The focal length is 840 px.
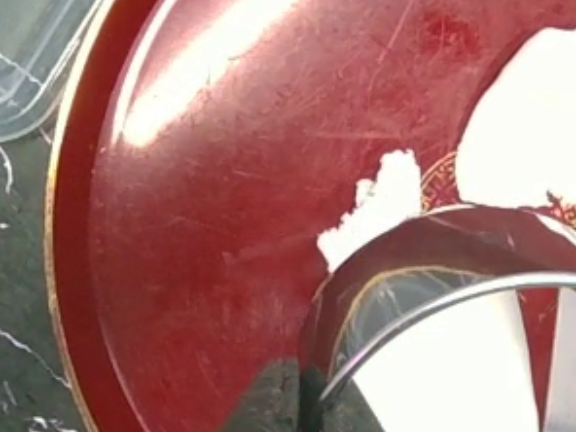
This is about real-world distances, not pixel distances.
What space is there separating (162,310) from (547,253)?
18.0cm

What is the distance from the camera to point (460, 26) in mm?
290

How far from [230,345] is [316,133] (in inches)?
3.09

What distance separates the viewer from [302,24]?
0.284 metres

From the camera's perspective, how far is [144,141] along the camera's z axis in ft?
0.926

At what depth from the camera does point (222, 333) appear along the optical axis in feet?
0.955

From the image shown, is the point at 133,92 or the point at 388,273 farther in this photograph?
the point at 133,92

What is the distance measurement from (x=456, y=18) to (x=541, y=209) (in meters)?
0.073

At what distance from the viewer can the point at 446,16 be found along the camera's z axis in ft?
0.948

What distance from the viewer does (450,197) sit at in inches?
11.61

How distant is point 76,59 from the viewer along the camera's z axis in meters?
0.256

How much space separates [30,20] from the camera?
27.7cm

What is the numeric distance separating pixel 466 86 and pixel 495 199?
4.0 cm

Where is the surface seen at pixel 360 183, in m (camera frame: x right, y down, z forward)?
(0.025, -0.011, 0.291)

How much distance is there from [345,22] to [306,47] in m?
0.015

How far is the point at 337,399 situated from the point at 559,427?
50 mm

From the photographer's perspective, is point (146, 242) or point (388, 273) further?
point (146, 242)

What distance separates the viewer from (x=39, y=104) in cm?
27.9

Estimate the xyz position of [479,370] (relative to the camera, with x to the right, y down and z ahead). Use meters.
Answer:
(0.034, 0.027, 0.144)

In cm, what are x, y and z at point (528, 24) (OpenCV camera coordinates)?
(8.3, -6.6, 29.2)
